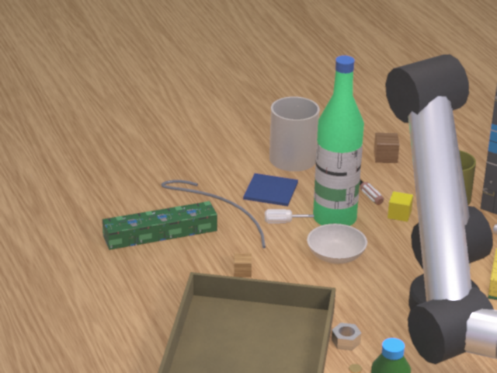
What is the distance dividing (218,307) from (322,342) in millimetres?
178

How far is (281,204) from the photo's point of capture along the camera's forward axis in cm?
238.9

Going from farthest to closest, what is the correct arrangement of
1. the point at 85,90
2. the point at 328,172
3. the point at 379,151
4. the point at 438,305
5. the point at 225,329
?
the point at 85,90 → the point at 379,151 → the point at 328,172 → the point at 225,329 → the point at 438,305

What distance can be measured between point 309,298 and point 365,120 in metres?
0.613

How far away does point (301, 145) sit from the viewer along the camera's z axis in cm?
245.9

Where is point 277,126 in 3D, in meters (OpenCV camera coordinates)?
(0.052, -0.107, 2.451)

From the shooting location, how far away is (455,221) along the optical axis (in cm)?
193.1

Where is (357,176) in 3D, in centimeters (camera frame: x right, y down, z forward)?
(18.2, -1.6, 229.7)

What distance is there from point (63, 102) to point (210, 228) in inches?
20.92

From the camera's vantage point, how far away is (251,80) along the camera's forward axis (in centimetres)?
277.5

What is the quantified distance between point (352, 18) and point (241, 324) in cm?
111.8

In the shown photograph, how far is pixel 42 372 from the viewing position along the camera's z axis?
6.575ft

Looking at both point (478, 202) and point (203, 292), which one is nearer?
point (203, 292)

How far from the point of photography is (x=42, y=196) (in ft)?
7.873

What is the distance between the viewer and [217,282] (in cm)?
214.3

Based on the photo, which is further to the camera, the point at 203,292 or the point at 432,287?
the point at 203,292

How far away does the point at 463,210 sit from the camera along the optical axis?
6.734 feet
